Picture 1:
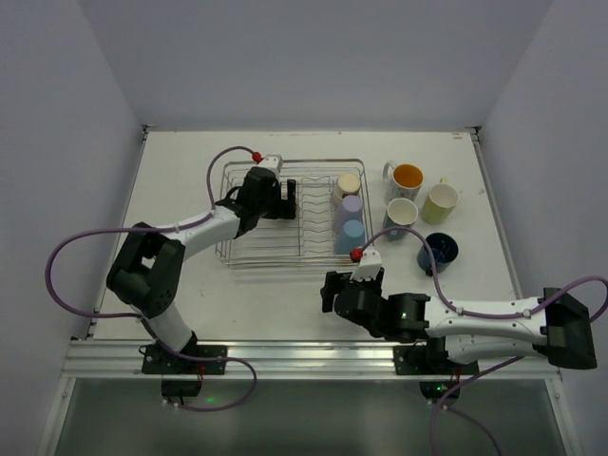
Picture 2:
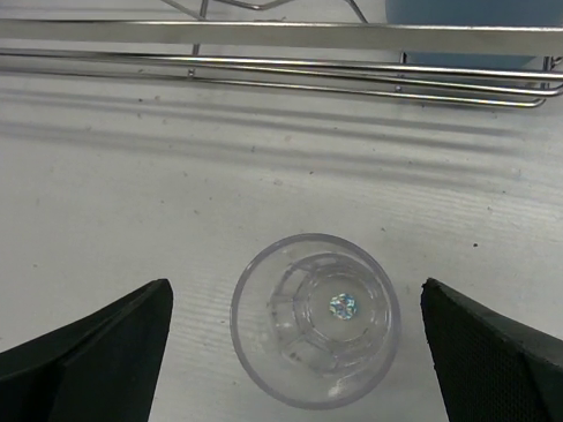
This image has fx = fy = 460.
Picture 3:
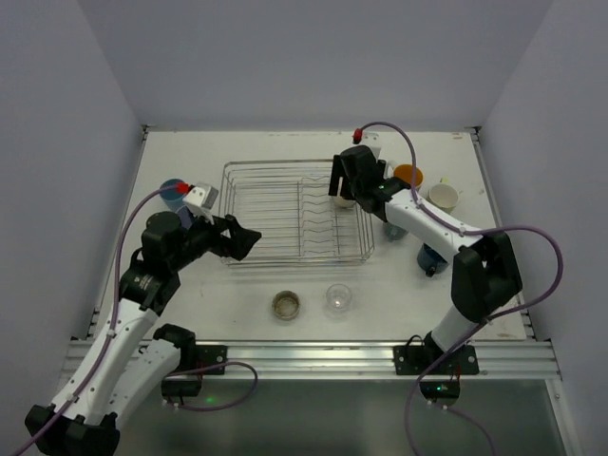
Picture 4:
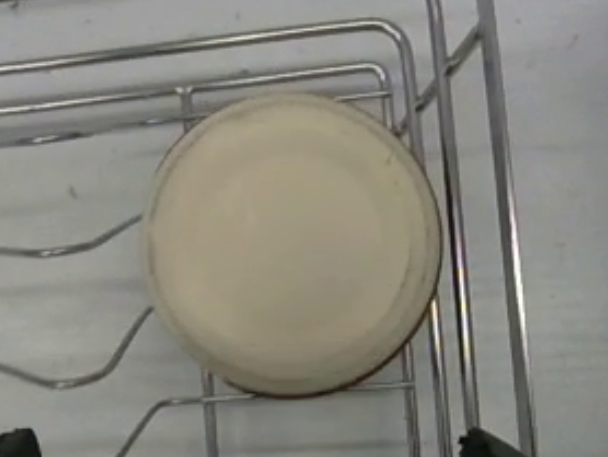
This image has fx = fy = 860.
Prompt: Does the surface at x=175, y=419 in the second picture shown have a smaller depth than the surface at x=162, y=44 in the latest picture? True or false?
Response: true

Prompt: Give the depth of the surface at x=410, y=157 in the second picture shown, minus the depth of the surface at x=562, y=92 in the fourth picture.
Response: -7.1 centimeters

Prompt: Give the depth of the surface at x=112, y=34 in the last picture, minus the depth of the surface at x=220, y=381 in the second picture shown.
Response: 7.0 centimeters

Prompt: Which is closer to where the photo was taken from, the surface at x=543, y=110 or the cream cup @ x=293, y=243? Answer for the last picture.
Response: the cream cup @ x=293, y=243

